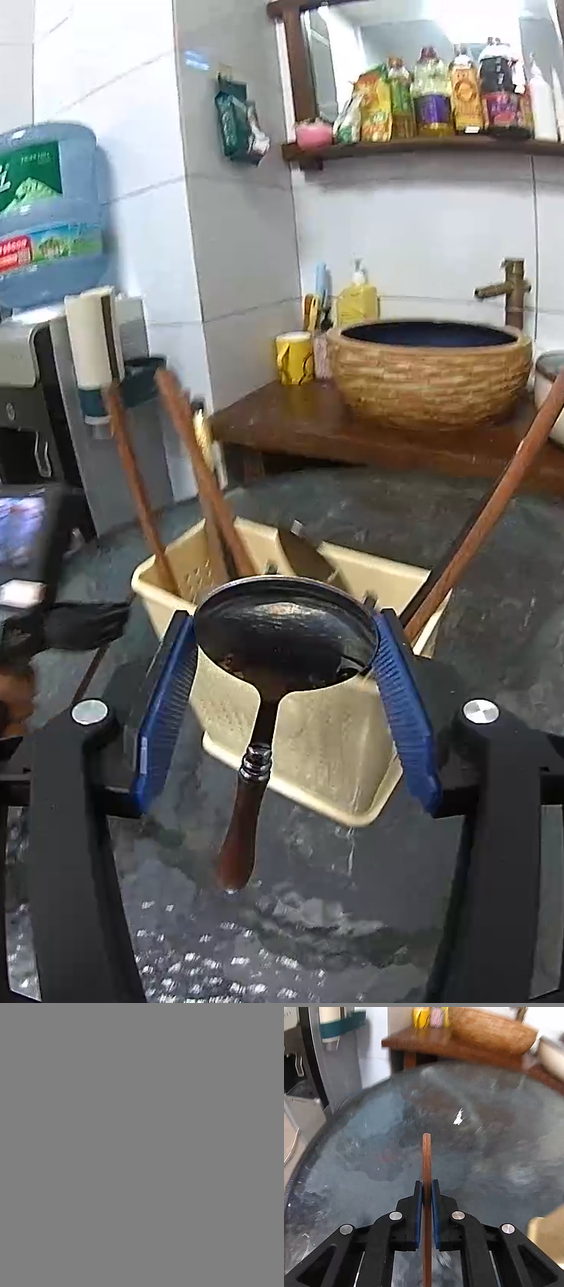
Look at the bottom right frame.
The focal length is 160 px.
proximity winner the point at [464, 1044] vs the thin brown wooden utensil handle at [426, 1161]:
The thin brown wooden utensil handle at [426, 1161].
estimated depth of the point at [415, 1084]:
287 mm.
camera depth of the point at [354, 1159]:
184 mm.
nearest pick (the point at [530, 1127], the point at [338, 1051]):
The point at [530, 1127].
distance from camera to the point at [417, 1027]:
633 mm.
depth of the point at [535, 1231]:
125 mm.
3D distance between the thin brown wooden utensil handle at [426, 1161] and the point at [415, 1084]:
209 mm.
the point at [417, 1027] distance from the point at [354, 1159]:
755 mm.
